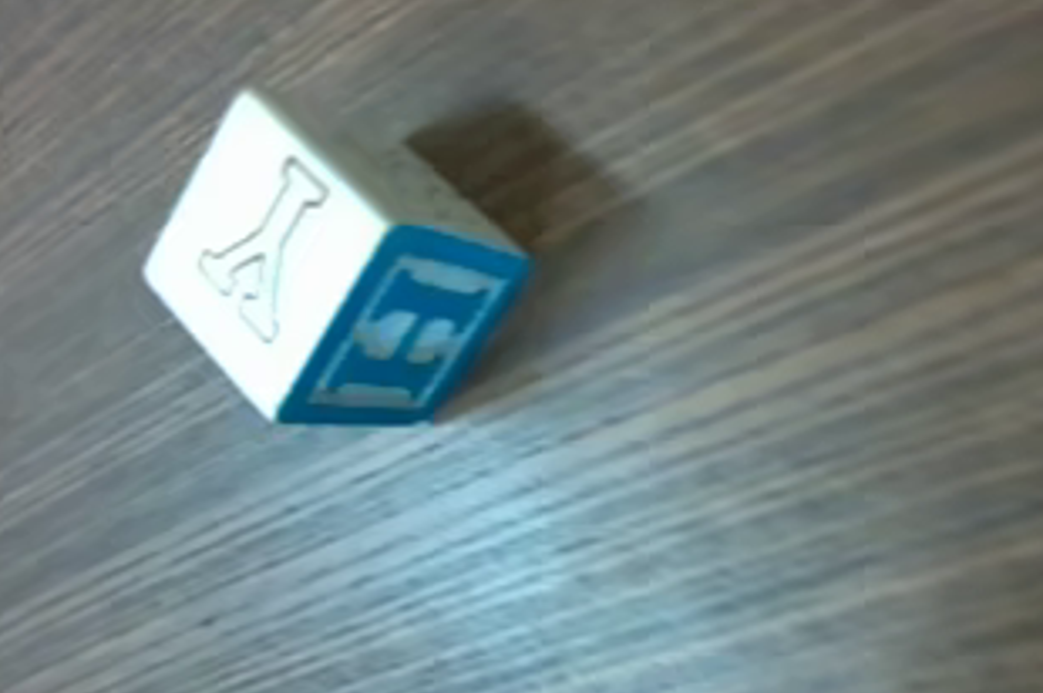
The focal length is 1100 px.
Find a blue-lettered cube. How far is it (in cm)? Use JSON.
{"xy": [331, 270], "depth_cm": 12.4}
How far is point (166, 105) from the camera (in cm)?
17.9
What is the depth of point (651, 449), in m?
0.138
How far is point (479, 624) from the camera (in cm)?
14.9
